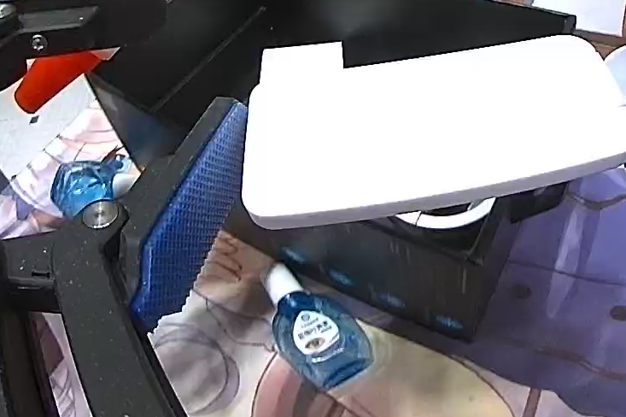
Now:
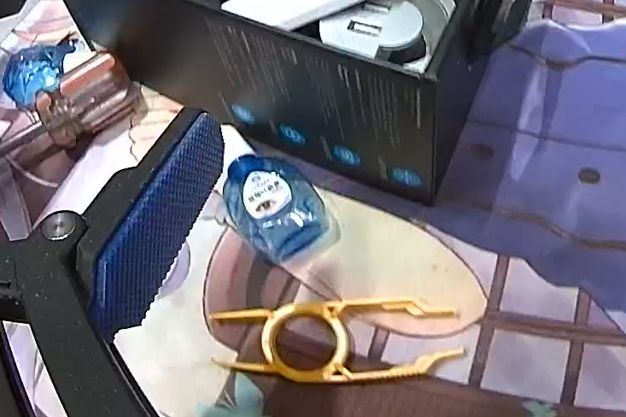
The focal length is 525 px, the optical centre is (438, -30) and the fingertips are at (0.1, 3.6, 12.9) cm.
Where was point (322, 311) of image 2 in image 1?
out of view
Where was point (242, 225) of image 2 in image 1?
[291, 355]
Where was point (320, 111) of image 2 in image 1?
[367, 255]
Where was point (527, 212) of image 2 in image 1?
[560, 348]
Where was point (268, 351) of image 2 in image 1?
out of view
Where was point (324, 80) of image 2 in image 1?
[369, 227]
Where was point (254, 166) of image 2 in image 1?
[304, 304]
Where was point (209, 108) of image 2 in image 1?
[258, 241]
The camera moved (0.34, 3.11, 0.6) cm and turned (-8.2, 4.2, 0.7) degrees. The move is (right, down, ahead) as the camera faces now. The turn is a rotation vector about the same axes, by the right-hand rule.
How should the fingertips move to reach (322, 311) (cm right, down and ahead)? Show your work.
Match in image 1: out of view, so can't triangulate
Estimated depth ≈ 13.5 cm
Right of the camera ≈ -3.6 cm
Down from the camera ≈ 10.6 cm
From the fingertips = (right, down, depth) − fingertips = (-3.6, 10.6, 13.5) − (0.1, 3.6, 12.9) = (-3.7, 7.0, 0.6) cm
Between the fingers? no
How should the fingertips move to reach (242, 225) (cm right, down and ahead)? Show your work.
Match in image 1: (291, 355)
Lens distortion: too large to triangulate
Estimated depth ≈ 14.7 cm
Right of the camera ≈ -6.3 cm
Down from the camera ≈ 8.3 cm
From the fingertips = (right, down, depth) − fingertips = (-6.3, 8.3, 14.7) − (0.1, 3.6, 12.9) = (-6.4, 4.7, 1.8) cm
Between the fingers? no
